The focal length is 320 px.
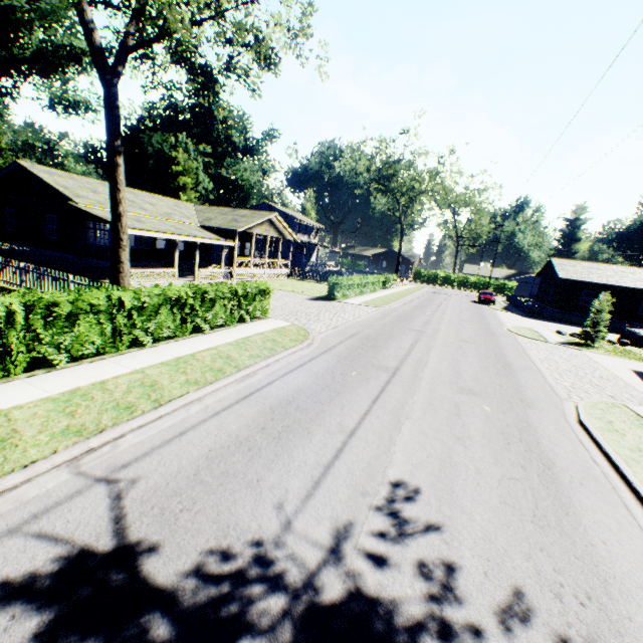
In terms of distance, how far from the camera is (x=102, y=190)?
24.5 m

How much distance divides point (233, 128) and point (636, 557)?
231 feet

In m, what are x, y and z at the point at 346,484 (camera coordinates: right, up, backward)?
(0.40, -2.67, -5.26)

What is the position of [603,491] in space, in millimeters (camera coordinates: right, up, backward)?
(5321, -3215, -6070)

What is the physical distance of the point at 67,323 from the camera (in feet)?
25.5

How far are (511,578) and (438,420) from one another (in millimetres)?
4014

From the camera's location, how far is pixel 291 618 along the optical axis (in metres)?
3.26

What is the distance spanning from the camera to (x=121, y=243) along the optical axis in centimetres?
1243

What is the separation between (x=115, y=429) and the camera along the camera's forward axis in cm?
567

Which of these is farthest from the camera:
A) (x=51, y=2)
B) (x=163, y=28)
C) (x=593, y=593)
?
(x=51, y=2)

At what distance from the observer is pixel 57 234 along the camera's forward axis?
21.8 meters

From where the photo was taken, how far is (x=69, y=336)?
7.77 m

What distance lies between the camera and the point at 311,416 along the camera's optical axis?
7.28 m

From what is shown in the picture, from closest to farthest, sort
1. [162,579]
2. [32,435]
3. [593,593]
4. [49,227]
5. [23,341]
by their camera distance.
[162,579] → [593,593] → [32,435] → [23,341] → [49,227]

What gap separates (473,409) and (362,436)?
3.98 m

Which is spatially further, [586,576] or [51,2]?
[51,2]

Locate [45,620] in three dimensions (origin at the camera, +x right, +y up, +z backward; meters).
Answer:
(-2.54, -2.76, -2.96)

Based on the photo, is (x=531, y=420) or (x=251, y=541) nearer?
(x=251, y=541)

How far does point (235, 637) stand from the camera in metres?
3.03

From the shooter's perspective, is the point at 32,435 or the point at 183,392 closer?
the point at 32,435

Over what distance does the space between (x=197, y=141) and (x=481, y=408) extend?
6392 centimetres

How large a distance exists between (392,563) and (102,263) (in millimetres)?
22860

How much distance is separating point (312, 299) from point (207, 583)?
2158cm
